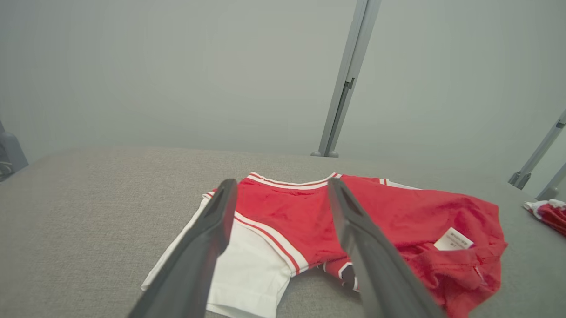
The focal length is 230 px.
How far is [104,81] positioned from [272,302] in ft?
2.395

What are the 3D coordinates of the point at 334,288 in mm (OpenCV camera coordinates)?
(53, 134, 227)

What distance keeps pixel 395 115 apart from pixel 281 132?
1.346 feet

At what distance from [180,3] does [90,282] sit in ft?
2.035

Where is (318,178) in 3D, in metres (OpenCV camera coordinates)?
(0.064, 0.035, 0.413)

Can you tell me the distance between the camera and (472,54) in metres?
0.726

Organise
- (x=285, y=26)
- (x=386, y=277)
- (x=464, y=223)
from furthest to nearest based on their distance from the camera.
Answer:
(x=285, y=26), (x=464, y=223), (x=386, y=277)

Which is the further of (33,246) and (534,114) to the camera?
(534,114)

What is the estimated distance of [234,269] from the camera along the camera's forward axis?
8.36 inches

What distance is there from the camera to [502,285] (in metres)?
0.257

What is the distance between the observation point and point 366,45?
68.4 cm

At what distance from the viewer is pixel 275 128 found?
2.507ft

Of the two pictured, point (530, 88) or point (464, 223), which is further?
point (530, 88)

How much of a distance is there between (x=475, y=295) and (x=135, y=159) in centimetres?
50.1

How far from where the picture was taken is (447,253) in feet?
0.667

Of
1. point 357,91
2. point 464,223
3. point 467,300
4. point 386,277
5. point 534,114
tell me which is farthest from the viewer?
point 534,114

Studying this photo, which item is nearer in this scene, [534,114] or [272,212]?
[272,212]

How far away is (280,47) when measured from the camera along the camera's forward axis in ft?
2.129

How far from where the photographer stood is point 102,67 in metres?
0.606

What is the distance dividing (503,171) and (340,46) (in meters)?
1.007

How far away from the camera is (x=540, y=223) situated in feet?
1.291

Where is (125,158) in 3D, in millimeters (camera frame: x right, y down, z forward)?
(-274, 0, 397)

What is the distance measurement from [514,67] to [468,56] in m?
0.211
